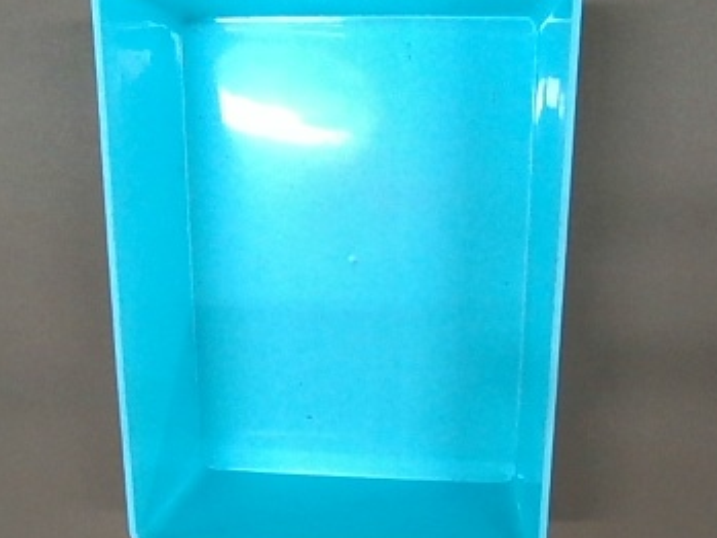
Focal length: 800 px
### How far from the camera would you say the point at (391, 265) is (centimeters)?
51.8cm

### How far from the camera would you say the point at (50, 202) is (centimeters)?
53.7cm

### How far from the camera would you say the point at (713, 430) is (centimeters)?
50.9cm

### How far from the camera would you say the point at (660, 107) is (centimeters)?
48.2cm

